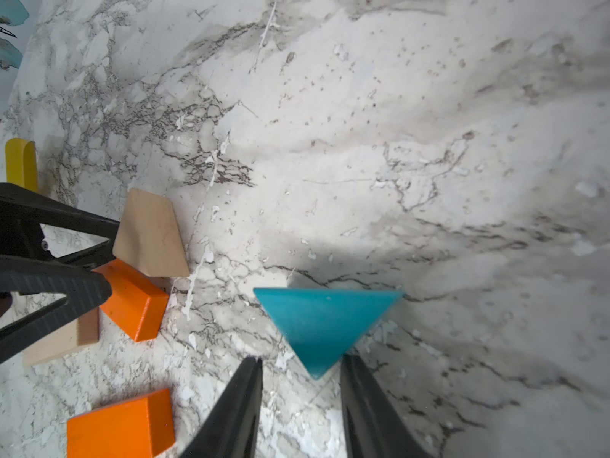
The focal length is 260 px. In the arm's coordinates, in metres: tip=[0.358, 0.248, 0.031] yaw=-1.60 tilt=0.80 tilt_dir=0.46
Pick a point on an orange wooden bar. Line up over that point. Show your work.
Orange wooden bar: pixel (132, 297)
Spot straight below the gripper: (315, 360)
Offset right in the picture ≈ -0.114 m
Offset up in the picture ≈ 0.025 m
Picture right, in the arm's axes = (cos(yaw), sin(yaw)) = (cos(-1.60), sin(-1.60)) = (-0.029, -1.000)
Picture up, in the arm's axes = (-sin(yaw), cos(yaw)) = (1.000, -0.029)
Move = offset right × picture right + offset up × picture up = -0.114 × (-0.029, -1.000) + 0.025 × (1.000, -0.029) = (0.028, 0.113) m
Target = tip + move = (0.358, 0.248) + (0.028, 0.113) = (0.386, 0.361) m
Distance to move = √(0.028² + 0.113²) = 0.116 m
Lined up before moving (within 0.02 m)? 0.116 ≥ 0.02, so no
